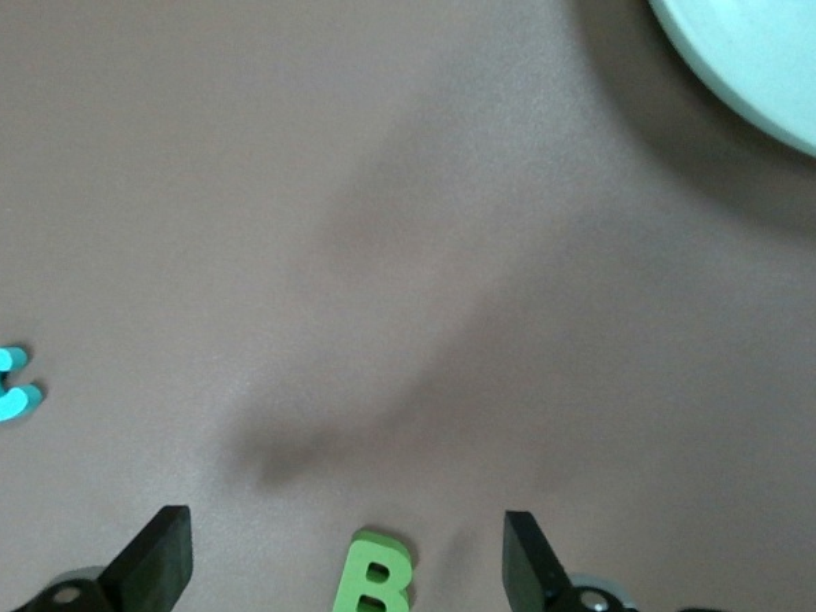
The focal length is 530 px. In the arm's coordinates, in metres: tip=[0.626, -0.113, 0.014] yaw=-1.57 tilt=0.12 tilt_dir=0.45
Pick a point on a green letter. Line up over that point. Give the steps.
Green letter: at (372, 607)
Going straight down, the gripper lands at: (354, 518)
Gap right in the image ≈ 0.006 m
Gap up in the image ≈ -0.030 m
Image right, in the arm's axes = (cos(yaw), sin(yaw)) = (cos(-1.57), sin(-1.57)) = (0.001, -1.000)
Image up, in the arm's axes = (-sin(yaw), cos(yaw)) = (1.000, 0.001)
Move = gap right × image right + gap up × image up = 0.006 × (0.001, -1.000) + (-0.030) × (1.000, 0.001) = (-0.030, -0.006) m
Goal = tip + move = (0.626, -0.113) + (-0.030, -0.006) = (0.596, -0.119) m
Distance to move = √((-0.030)² + (-0.006)²) = 0.031 m
Lined up already (within 0.02 m)? 0.031 ≥ 0.02, so no
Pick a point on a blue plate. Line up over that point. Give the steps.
Blue plate: at (750, 48)
Going straight down, the gripper lands at: (354, 518)
Gap right in the image ≈ 0.130 m
Gap up in the image ≈ 0.150 m
Image right, in the arm's axes = (cos(yaw), sin(yaw)) = (cos(-1.57), sin(-1.57)) = (0.001, -1.000)
Image up, in the arm's axes = (-sin(yaw), cos(yaw)) = (1.000, 0.001)
Move = gap right × image right + gap up × image up = 0.130 × (0.001, -1.000) + 0.150 × (1.000, 0.001) = (0.150, -0.130) m
Goal = tip + move = (0.626, -0.113) + (0.150, -0.130) = (0.776, -0.243) m
Distance to move = √(0.150² + (-0.130)²) = 0.198 m
Lined up already (within 0.02 m)? 0.198 ≥ 0.02, so no
